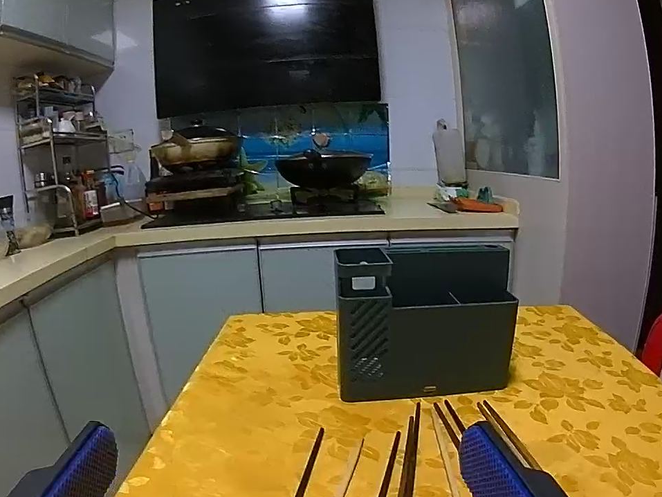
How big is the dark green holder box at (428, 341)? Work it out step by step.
True size ~ 16.8 cm
Opposite edges: (425, 248), (430, 394)
Apparent size = sqrt((430 - 425)**2 + (394 - 248)**2) = 146 px
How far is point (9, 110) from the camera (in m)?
1.107
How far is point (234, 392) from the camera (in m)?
0.519
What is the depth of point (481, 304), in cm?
43.0
